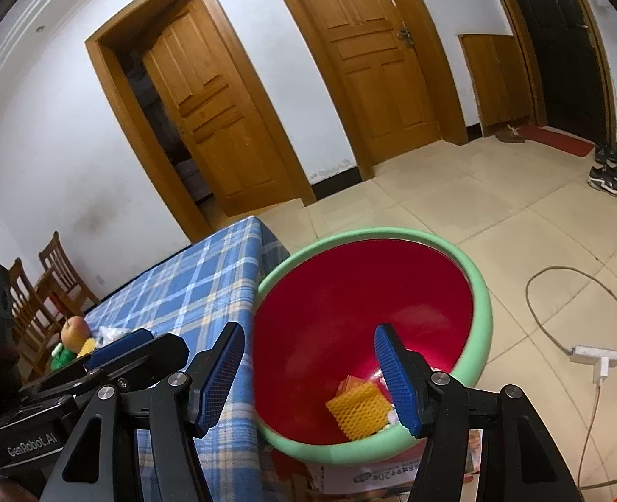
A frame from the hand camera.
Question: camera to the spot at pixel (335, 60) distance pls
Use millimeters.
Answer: That's 1501mm.

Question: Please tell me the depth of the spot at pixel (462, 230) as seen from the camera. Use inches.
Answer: Roughly 39.3in from the viewpoint.

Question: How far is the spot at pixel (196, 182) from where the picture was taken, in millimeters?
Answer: The depth is 2918mm.

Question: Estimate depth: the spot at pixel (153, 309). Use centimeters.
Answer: Depth: 33.2cm.

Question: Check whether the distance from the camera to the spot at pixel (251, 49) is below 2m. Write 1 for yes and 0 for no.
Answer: 1

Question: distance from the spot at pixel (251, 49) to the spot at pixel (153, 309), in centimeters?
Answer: I'd say 160.0cm.

